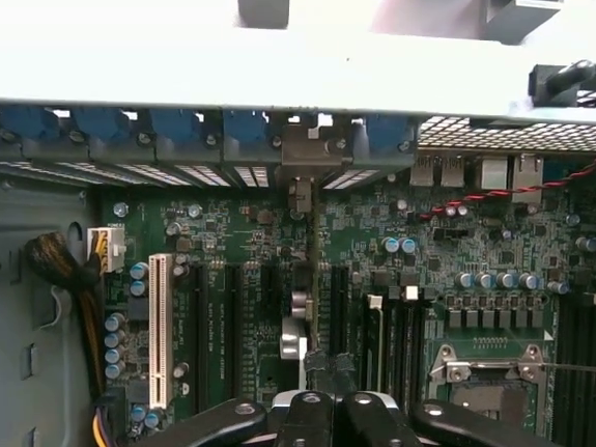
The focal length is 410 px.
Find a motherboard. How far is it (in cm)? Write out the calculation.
Location: (441, 307)
Edge pixels: (105, 304), (560, 304)
Apparent size = 560 - 105 = 455 px
Actual size ~ 27.6 cm
Depth = focal length * actual size / apparent size = 410 * 27.6 / 455 = 24.9 cm
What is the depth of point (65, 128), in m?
0.123
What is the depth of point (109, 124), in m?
0.115
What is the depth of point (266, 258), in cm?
23.9
